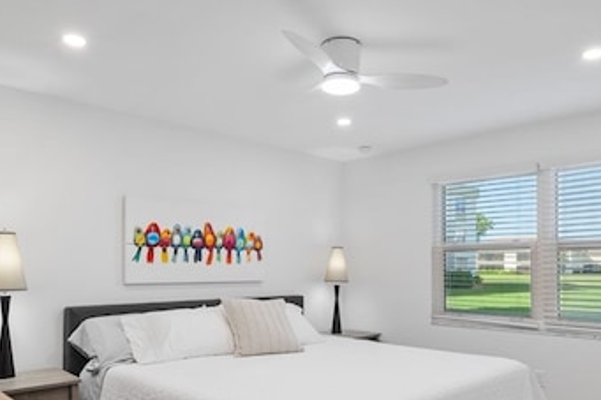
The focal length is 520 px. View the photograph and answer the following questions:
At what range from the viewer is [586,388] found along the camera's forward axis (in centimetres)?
356

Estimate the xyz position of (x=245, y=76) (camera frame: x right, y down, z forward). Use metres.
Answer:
(-0.31, -0.69, 3.17)

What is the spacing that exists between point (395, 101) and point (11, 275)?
258cm

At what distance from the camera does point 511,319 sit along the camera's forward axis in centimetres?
408

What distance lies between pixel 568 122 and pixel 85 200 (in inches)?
137

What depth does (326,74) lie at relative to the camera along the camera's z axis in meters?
2.61

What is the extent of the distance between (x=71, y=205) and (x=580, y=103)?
346cm

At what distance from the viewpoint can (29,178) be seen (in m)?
3.39

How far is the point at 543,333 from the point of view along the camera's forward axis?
3838 mm

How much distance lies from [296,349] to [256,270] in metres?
1.14

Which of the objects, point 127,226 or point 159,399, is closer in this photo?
point 159,399

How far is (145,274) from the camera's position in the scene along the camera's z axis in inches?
150

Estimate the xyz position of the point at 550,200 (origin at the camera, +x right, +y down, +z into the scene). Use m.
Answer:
(1.90, 0.01, 3.97)

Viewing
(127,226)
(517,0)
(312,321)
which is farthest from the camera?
(312,321)

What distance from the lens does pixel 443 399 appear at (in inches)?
92.2

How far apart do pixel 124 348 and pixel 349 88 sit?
1.99m

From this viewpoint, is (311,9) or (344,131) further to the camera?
(344,131)

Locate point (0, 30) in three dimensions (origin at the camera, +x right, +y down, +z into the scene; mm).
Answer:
(-1406, -776, 2635)

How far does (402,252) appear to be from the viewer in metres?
4.82

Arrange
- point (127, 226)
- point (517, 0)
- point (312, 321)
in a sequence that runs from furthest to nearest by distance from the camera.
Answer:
1. point (312, 321)
2. point (127, 226)
3. point (517, 0)

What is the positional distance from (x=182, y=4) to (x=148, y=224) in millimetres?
1897

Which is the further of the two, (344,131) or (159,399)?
(344,131)

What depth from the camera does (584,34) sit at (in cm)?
259
